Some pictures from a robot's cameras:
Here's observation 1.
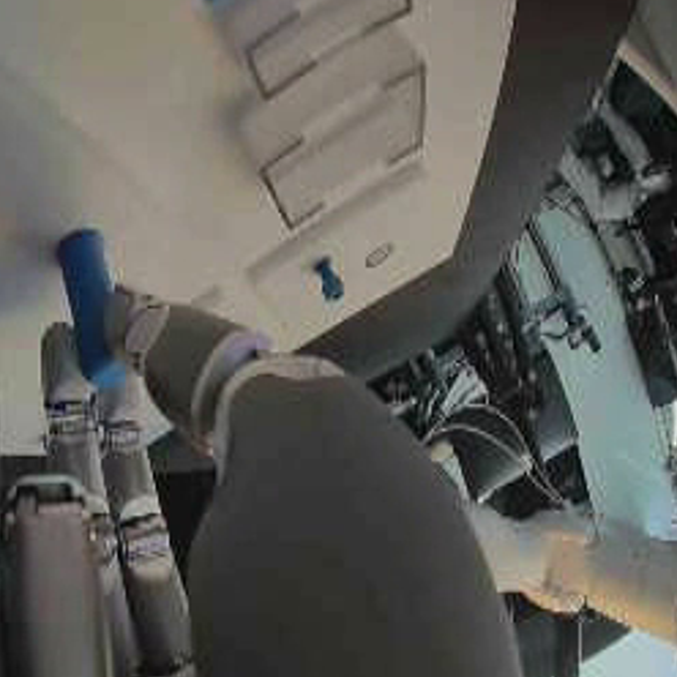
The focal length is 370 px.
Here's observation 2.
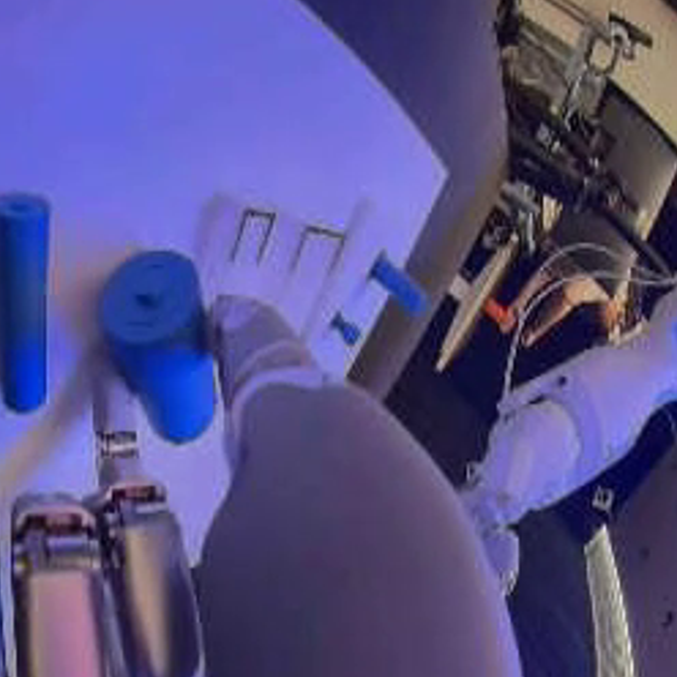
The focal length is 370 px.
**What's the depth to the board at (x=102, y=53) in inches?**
3

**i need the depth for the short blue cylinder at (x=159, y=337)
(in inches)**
4

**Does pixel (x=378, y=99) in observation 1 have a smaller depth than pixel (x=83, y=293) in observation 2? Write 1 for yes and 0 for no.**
0

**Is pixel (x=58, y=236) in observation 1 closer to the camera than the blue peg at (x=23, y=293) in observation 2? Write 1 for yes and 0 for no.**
0

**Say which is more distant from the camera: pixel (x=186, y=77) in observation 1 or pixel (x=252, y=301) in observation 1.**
pixel (x=252, y=301) in observation 1

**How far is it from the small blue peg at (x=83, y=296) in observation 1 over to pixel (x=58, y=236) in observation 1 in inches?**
1

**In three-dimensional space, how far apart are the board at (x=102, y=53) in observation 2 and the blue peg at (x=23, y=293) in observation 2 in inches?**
2

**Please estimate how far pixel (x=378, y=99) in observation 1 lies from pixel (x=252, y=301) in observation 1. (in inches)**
5

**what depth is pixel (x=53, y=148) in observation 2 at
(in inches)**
3

